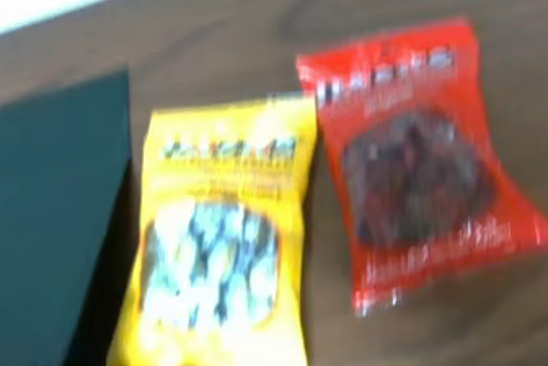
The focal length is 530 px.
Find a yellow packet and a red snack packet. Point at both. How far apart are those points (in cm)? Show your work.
Yellow packet: at (211, 306), depth: about 28.9 cm
Red snack packet: at (442, 218), depth: about 27.9 cm
Difference in the image plane: about 13.3 cm
Depth difference = 28.9 - 27.9 = 1.0 cm
Distance = sqrt(difference in the image plane^2 + depth difference^2) = sqrt(13.3^2 + 1.0^2) = 13.3 cm
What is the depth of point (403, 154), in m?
0.30
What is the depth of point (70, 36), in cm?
42.4
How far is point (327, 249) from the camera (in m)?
0.32
